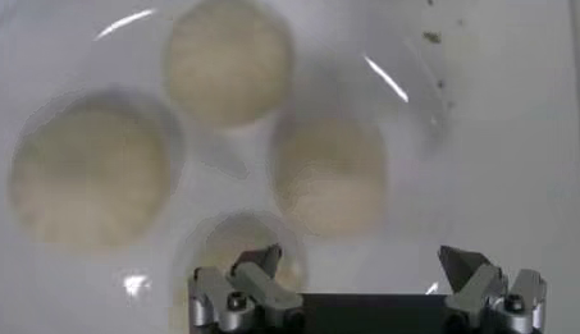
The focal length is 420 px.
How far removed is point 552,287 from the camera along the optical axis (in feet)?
1.059

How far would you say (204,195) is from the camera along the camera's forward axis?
281mm

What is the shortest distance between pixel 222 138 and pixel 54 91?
0.099m

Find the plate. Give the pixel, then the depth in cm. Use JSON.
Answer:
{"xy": [4, 72], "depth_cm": 25.2}

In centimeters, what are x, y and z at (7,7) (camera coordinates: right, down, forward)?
(-16.7, -9.5, 26.8)

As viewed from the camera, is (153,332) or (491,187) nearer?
(153,332)

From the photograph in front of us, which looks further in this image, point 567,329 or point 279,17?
point 567,329

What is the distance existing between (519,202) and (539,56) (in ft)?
0.406

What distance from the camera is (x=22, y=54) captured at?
25.4 cm

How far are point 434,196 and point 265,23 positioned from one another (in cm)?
17.4

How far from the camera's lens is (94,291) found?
0.883 ft

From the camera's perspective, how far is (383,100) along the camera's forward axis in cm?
29.9

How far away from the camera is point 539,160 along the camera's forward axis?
323mm

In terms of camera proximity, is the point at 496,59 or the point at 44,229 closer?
the point at 44,229

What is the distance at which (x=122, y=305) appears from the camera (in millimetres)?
271

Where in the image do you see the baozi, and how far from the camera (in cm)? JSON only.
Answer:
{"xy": [231, 58], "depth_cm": 28.2}

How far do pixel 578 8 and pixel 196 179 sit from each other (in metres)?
0.347

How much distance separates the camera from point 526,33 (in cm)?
32.3

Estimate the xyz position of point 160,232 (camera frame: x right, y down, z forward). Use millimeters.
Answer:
(-80, 41, 276)
